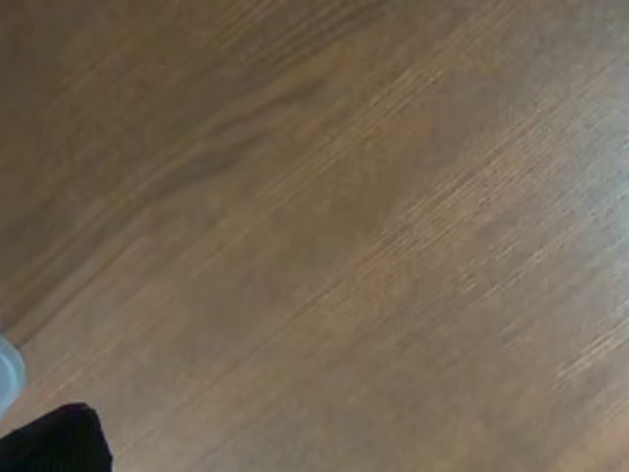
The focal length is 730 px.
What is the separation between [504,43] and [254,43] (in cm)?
11.1

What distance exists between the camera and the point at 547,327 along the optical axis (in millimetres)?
348

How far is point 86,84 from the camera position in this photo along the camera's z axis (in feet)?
1.12

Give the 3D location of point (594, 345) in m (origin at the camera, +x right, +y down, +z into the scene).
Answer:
(0.138, 0.055, 0.348)

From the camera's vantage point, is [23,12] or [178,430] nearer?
[23,12]

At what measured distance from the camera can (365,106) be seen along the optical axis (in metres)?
0.33

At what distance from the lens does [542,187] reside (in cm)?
33.0

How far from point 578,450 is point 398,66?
21.4cm

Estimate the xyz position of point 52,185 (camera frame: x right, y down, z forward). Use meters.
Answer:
(-0.115, -0.024, 0.355)

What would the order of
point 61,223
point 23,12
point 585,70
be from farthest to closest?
point 61,223, point 23,12, point 585,70

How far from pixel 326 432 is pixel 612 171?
7.46 inches

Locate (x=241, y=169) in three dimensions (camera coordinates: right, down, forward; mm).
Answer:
(-32, -31, 344)

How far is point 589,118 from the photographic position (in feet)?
1.05

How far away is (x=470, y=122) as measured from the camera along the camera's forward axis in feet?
1.07

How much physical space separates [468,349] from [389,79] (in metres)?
0.14

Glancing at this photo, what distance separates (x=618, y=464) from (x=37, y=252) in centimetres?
30.2

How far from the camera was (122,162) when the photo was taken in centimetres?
34.9

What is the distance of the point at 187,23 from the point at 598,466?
295mm

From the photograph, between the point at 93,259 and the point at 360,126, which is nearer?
the point at 360,126

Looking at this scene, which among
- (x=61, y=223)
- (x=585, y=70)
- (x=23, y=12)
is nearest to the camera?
(x=585, y=70)

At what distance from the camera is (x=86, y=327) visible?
1.221 feet

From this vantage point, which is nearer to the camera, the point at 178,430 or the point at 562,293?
the point at 562,293

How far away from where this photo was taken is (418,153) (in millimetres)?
333
